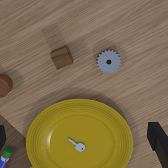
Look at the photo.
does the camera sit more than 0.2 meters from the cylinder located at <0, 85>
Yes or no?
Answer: yes
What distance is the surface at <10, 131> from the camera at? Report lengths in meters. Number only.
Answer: 0.456
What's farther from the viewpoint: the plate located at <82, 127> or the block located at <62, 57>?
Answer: plate
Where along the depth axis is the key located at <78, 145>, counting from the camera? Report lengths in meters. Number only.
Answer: 0.458
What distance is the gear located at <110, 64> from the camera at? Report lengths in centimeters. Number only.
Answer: 39.2
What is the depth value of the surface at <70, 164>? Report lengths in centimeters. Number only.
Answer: 47.9
